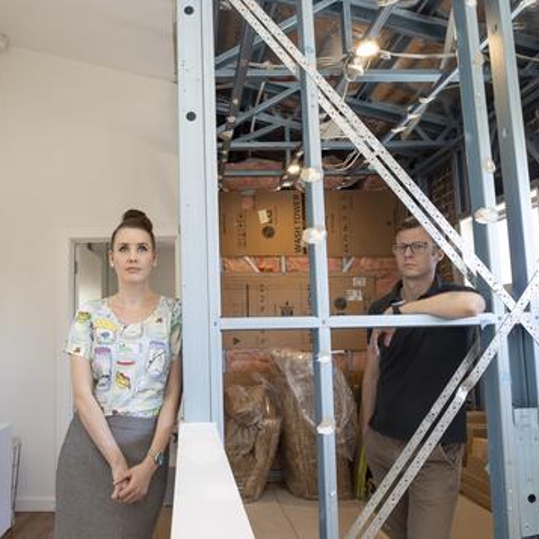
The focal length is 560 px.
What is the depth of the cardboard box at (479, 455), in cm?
274.2
